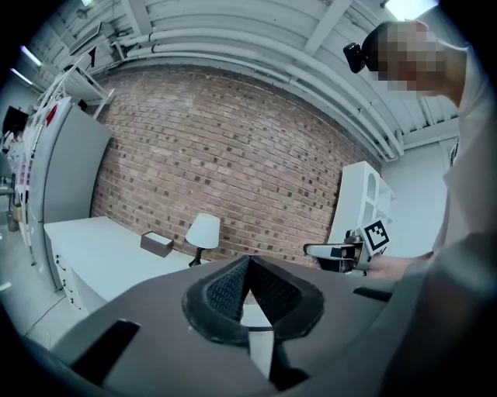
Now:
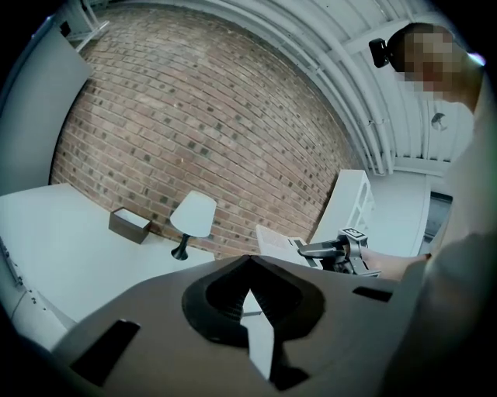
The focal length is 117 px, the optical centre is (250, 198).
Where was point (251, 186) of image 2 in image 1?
[250, 202]
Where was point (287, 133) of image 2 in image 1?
[276, 149]
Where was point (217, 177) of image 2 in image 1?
[221, 200]
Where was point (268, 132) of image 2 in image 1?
[257, 154]
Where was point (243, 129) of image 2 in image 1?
[235, 157]
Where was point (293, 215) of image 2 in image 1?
[300, 223]
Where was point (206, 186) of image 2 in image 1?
[212, 208]
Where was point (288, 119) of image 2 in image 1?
[274, 137]
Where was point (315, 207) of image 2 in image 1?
[324, 211]
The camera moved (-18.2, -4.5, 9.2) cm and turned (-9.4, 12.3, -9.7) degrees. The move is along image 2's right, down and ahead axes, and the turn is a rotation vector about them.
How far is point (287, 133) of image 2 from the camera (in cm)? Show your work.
Match in image 1: (276, 149)
Lens distortion: too large to triangulate
Depth by eye ≈ 80.2 cm
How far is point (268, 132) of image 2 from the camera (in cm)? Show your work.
Match in image 1: (257, 154)
Lens distortion: too large to triangulate
Depth by eye ≈ 74.3 cm
